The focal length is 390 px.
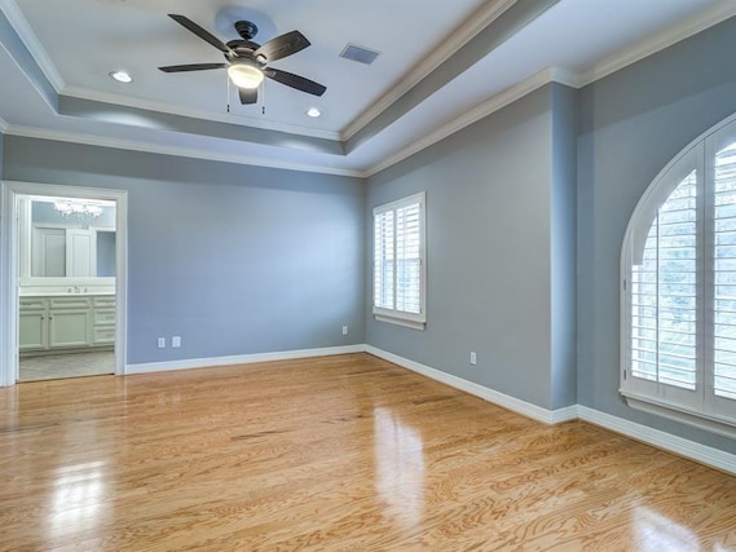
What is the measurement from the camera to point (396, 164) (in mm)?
5245

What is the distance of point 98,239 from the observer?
21.0 feet

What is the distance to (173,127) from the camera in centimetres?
431

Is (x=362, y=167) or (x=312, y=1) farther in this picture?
(x=362, y=167)

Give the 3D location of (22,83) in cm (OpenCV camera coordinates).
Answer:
(-287, -160, 316)

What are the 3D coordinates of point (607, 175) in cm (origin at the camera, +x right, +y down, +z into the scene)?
(186, -79, 304)

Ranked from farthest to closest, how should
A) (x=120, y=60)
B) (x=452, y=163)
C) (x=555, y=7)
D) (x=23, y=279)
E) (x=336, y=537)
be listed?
1. (x=23, y=279)
2. (x=452, y=163)
3. (x=120, y=60)
4. (x=555, y=7)
5. (x=336, y=537)

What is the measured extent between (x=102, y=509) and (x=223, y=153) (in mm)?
4193

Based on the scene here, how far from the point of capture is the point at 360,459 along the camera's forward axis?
2550 millimetres

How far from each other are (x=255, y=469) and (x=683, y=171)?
132 inches

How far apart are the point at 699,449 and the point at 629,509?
3.06ft

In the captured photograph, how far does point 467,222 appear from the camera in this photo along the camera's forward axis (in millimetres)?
4032

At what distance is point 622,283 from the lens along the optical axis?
2.92 metres

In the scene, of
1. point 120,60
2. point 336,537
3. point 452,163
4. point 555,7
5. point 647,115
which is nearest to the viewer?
point 336,537

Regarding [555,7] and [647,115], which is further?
[647,115]

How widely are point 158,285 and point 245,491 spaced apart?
11.3 feet

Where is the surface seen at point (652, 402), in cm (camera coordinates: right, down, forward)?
(198, 88, 273)

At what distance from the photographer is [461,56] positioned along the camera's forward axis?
3.11 m

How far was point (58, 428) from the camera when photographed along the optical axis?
3013 millimetres

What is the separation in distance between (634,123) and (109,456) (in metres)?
4.37

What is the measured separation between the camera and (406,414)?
11.1 ft

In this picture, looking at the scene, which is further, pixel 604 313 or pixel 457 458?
pixel 604 313

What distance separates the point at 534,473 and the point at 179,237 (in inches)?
181
